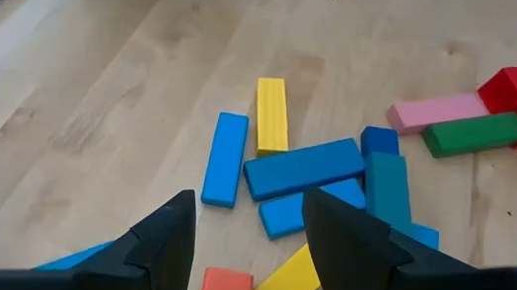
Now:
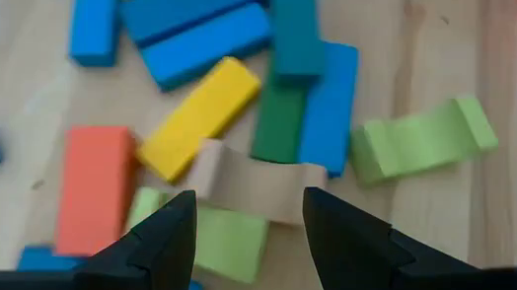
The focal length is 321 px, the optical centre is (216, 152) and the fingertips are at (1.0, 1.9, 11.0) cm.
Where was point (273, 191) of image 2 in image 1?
out of view
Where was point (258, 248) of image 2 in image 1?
out of view
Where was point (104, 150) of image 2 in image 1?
out of view
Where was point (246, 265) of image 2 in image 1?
out of view
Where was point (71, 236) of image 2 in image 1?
out of view
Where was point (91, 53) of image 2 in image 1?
[219, 200]
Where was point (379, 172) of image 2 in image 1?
out of view
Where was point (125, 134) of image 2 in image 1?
[248, 281]
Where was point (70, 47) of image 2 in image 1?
[202, 191]
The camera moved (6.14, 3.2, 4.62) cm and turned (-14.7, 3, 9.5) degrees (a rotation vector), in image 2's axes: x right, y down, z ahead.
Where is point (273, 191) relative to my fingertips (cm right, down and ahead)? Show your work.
In image 1: out of view, so can't triangulate
Estimated depth ~ 16.1 cm
Right of the camera = (x - centre x) * depth / focal length = (273 - 216) * 16.1 / 321 = 2.9 cm
Down from the camera = (y - centre y) * depth / focal length = (191 - 152) * 16.1 / 321 = 2.0 cm
Offset = (right, down, depth) - fingertips = (2.9, 2.0, 16.1) - (1.0, 1.9, 11.0) = (1.9, 0.1, 5.1) cm
Would closing now pinch that exact spot? no
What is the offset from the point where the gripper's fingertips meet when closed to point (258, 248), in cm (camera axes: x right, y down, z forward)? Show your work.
In image 1: out of view, so can't triangulate
Estimated depth ~ 14.5 cm
Right of the camera = (x - centre x) * depth / focal length = (258 - 216) * 14.5 / 321 = 1.9 cm
Down from the camera = (y - centre y) * depth / focal length = (248 - 152) * 14.5 / 321 = 4.3 cm
Offset = (right, down, depth) - fingertips = (1.9, 4.3, 14.5) - (1.0, 1.9, 11.0) = (0.9, 2.4, 3.5) cm
Would closing now pinch that exact spot? no
